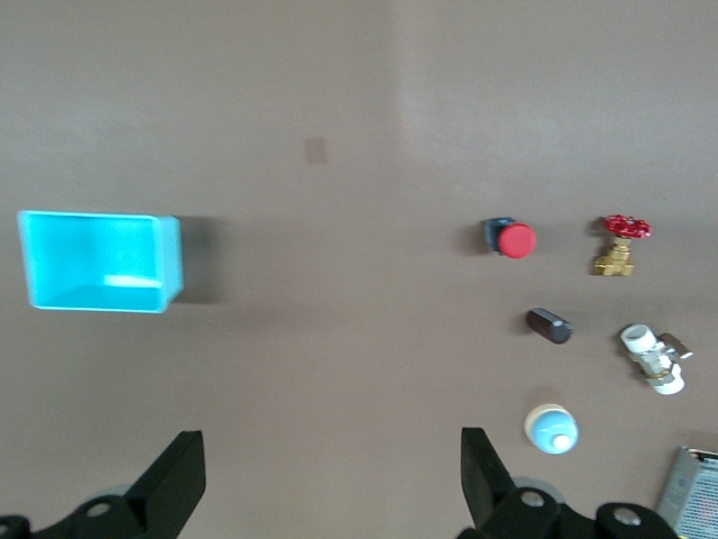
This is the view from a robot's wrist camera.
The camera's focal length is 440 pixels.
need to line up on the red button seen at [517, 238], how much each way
0.175 m to the right and 0.074 m up
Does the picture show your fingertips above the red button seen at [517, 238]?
no
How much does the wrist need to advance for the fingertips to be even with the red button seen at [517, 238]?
0.307 m
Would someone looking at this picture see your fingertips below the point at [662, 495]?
no
